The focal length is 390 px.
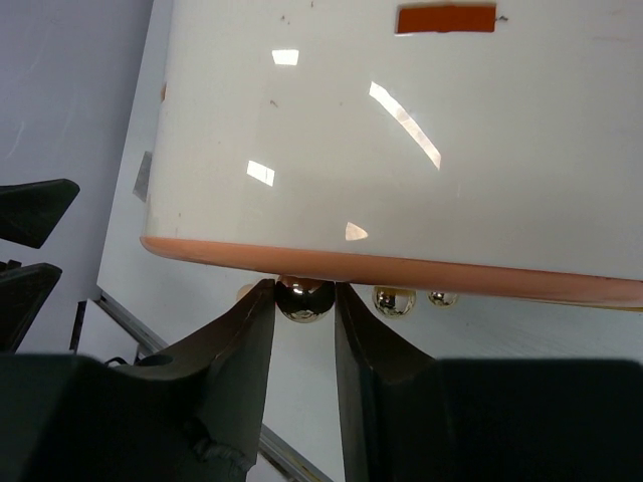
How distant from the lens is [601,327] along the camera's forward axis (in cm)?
26.2

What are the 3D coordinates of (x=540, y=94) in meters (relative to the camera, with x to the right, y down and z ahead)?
(0.049, -0.034, 0.088)

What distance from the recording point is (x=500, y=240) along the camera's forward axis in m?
0.084

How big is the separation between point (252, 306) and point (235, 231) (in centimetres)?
2.3

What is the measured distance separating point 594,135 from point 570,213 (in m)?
0.020

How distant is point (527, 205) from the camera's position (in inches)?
3.32

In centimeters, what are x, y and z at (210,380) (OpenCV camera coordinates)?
(-1.8, 2.1, 6.2)

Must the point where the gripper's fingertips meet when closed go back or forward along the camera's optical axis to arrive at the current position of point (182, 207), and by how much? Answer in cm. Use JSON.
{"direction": "back", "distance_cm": 2.8}

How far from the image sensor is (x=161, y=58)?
0.608 metres

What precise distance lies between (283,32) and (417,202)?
59mm

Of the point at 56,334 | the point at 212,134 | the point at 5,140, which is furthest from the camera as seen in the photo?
the point at 56,334

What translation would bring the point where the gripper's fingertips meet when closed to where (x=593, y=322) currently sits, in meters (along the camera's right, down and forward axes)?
(0.191, 0.035, 0.115)

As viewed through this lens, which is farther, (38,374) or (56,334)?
(56,334)

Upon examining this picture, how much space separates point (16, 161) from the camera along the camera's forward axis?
1.917 ft

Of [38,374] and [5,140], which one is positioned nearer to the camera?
[38,374]

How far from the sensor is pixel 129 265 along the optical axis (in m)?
0.633

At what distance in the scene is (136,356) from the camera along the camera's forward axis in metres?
0.611

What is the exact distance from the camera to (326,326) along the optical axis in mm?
396

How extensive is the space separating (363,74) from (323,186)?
0.029m

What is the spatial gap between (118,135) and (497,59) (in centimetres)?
72.5

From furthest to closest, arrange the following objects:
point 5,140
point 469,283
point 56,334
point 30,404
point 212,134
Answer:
point 56,334
point 5,140
point 212,134
point 469,283
point 30,404

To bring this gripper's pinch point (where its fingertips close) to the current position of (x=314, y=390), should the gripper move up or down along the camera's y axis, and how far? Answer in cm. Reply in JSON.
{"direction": "down", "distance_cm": 12.9}

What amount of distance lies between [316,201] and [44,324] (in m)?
0.777

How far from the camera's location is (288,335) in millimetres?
425

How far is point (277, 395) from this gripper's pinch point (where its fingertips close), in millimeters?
319

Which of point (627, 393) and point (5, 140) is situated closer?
point (627, 393)

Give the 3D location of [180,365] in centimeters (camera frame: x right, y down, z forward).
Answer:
(-2.6, 2.1, 7.1)
